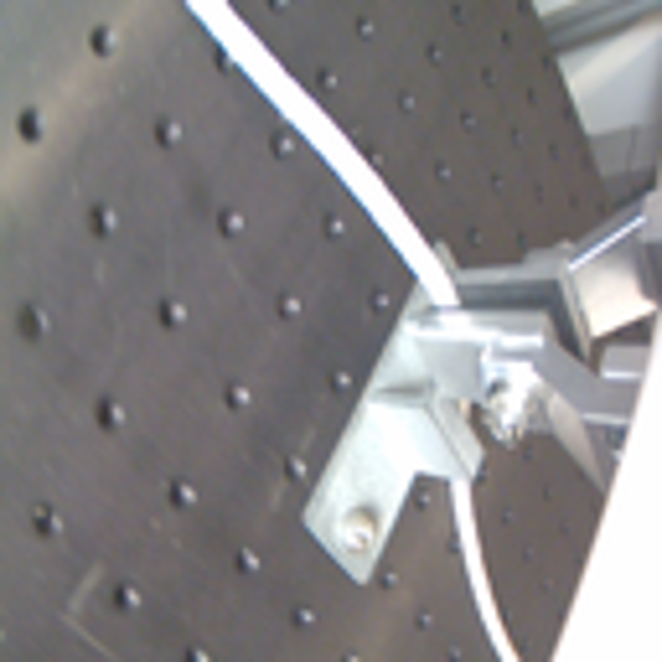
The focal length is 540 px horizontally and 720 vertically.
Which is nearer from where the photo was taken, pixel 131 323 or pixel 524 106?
pixel 131 323

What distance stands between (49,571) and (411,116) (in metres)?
0.153

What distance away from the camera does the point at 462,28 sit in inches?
7.91

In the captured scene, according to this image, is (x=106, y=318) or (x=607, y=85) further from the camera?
(x=607, y=85)

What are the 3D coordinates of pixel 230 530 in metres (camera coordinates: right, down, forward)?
(-0.025, 0.040, 0.139)

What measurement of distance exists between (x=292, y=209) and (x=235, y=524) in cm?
6.7

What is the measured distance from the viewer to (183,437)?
0.432 feet

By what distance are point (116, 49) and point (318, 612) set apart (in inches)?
5.14

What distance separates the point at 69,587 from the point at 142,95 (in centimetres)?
9.1

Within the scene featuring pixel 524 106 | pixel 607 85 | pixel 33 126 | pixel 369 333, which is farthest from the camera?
pixel 607 85

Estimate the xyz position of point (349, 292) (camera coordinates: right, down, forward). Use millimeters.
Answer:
(7, -9, 163)

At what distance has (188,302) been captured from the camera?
0.437 feet

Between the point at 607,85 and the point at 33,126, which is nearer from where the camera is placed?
the point at 33,126

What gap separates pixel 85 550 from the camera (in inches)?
4.56

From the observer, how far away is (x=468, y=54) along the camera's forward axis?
20.2 centimetres

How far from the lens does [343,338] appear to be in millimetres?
162

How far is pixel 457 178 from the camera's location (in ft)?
0.641

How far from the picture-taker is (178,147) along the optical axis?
0.132 meters

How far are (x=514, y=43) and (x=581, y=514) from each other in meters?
0.178

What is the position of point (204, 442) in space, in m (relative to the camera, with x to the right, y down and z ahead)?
(-0.031, 0.021, 0.135)

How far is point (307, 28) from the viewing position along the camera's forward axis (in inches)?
6.14

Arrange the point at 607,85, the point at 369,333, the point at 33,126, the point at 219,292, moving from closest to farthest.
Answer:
1. the point at 33,126
2. the point at 219,292
3. the point at 369,333
4. the point at 607,85

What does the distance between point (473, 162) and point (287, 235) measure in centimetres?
9.0
